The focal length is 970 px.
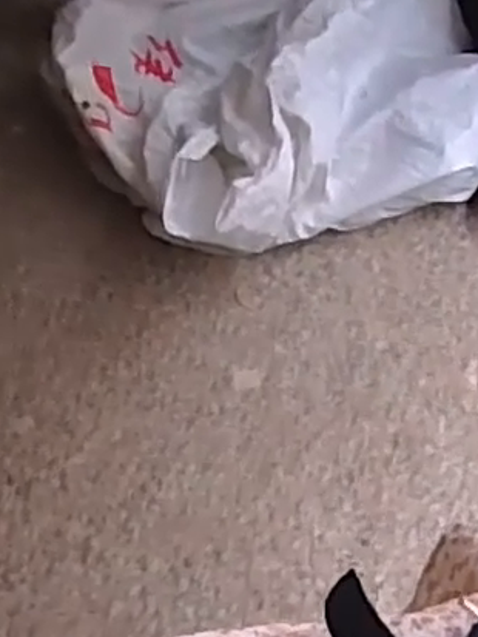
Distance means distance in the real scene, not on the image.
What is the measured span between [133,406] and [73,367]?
95 millimetres

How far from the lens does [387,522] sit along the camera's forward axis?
91.0 cm

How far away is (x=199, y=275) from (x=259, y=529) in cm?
35.4

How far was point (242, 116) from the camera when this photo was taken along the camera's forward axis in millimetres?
1073

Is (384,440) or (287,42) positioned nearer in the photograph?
(384,440)

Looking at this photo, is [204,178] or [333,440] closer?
[333,440]

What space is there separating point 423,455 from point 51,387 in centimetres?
42.4

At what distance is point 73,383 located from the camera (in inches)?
43.45

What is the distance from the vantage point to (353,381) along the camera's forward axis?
1.025 meters

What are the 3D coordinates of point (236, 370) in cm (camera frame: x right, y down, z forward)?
(-0.2, 5.8, 107.1)

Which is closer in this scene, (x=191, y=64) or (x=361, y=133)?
(x=361, y=133)

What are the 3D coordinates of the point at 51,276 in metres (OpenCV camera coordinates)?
(-0.225, -0.049, 1.218)

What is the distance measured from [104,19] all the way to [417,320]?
1.937ft

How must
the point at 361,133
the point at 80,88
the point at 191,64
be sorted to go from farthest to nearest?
the point at 191,64 → the point at 80,88 → the point at 361,133

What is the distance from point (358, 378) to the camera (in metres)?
1.027

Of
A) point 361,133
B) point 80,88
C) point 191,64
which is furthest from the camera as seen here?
point 191,64

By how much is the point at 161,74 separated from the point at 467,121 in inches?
16.88

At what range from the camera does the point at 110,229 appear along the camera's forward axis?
126.3cm

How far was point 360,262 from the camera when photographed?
113.6 cm

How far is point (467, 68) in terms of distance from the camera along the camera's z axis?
3.676 feet

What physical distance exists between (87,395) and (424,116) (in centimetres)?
48.7

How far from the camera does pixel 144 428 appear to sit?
1.047m

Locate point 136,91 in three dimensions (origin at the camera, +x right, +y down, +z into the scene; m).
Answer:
(-0.125, -0.282, 1.250)
